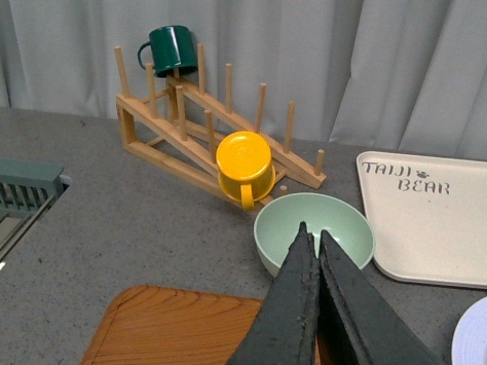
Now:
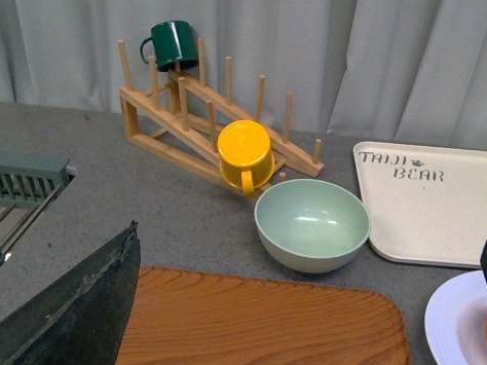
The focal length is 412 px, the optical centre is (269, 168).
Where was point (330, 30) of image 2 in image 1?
[334, 36]
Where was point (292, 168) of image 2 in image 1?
[293, 178]
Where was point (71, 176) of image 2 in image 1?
[65, 185]
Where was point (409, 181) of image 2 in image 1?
[414, 194]
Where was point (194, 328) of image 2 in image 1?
[189, 353]
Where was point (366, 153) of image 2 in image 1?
[369, 164]
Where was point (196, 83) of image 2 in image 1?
[195, 90]
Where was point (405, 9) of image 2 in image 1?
[411, 16]
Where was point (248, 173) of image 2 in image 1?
[247, 186]
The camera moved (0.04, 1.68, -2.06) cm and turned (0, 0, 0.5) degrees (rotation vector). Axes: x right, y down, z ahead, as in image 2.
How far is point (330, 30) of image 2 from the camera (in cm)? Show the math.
Same point in image 1: (334, 36)
Lens distortion: small
Without the rotation = (334, 36) rotated by (0, 0, -0.5) degrees = (333, 35)
Shift in y = 35 - 30 = 5 px, too small to triangulate
Depth: about 67.2 cm
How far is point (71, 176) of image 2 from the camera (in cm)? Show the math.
Same point in image 1: (65, 185)
Lens distortion: small
Without the rotation = (65, 185) rotated by (0, 0, -0.5) degrees = (65, 187)
Shift in y = 187 - 176 = 11 px
Pixels from centre = 187 - 168 = 19 px
Depth = (focal length * move down - pixels from centre * move ahead) / shift = (412 * 1.68 - 19 * (-2.06)) / 11 = (692.16 - (-39.14)) / 11 = 731.3 / 11 = 66.5 cm
